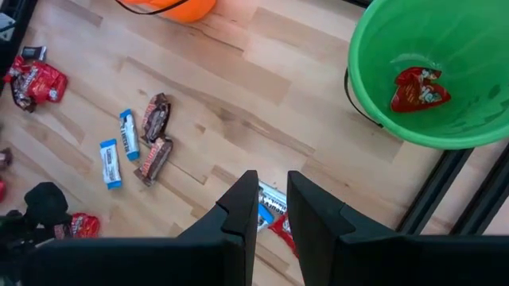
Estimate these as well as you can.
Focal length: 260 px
In the image from the wrist camera, what shift lines the gripper up on the green basket at pixel (442, 35)?
(a) right 0.22 m, up 0.07 m
(b) left 0.22 m, down 0.07 m
(c) left 0.22 m, up 0.07 m
(d) right 0.22 m, down 0.07 m
a
Does the dark brown candy bar at pixel (147, 171) lie on the left-hand or right-hand side of the gripper?
(a) right
(b) left
b
right shift needed to reach the red candy packet at pixel (421, 94)?
(a) No
(b) Yes
b
